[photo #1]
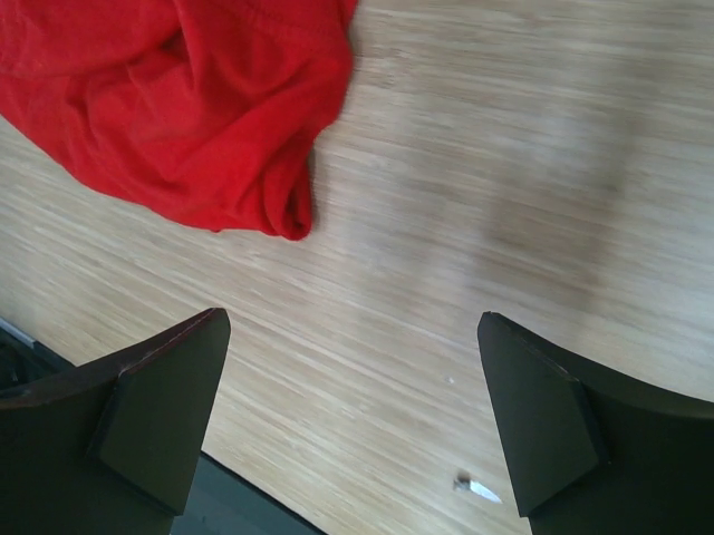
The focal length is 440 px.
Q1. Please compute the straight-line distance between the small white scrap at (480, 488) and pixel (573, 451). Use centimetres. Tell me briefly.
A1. Estimated: 15.4 cm.

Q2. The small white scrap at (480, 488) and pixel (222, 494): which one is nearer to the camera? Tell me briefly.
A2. The closer one is the small white scrap at (480, 488).

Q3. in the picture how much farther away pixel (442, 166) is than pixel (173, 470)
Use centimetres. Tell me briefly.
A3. I'd say 7.6 cm.

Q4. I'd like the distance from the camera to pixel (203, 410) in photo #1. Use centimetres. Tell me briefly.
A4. 12.7 cm, roughly.

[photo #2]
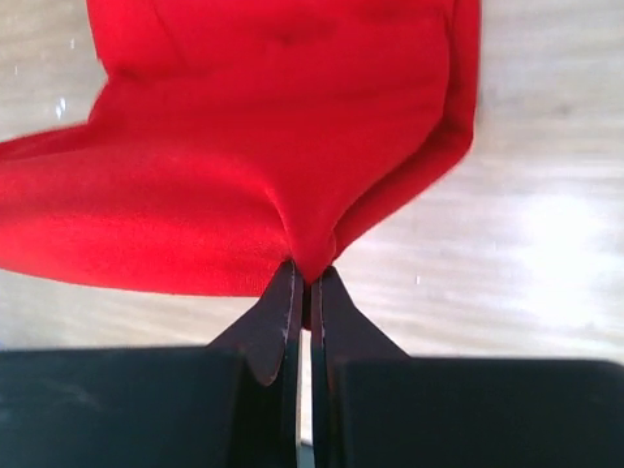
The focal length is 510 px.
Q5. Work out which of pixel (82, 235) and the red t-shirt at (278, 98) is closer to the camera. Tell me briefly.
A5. That would be pixel (82, 235).

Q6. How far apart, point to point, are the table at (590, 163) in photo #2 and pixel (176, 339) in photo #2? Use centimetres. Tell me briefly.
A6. ~33.9 cm

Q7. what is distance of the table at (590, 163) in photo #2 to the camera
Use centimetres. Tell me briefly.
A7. 24.6 cm.

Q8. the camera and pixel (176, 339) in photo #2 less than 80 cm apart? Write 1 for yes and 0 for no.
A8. 1

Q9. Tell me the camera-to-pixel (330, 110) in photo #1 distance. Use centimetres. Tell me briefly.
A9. Close to 19.5 cm.

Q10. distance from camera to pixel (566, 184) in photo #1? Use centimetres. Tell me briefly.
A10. Roughly 16.3 cm.

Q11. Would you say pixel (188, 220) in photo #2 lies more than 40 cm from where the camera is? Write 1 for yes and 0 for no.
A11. 0

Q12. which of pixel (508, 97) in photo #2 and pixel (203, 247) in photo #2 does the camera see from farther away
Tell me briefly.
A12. Pixel (508, 97) in photo #2, by depth.

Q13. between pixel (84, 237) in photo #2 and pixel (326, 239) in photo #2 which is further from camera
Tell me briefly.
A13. That would be pixel (84, 237) in photo #2.

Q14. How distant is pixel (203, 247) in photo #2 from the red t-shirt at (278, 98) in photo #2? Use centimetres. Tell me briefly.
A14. Looks like 14.4 cm.

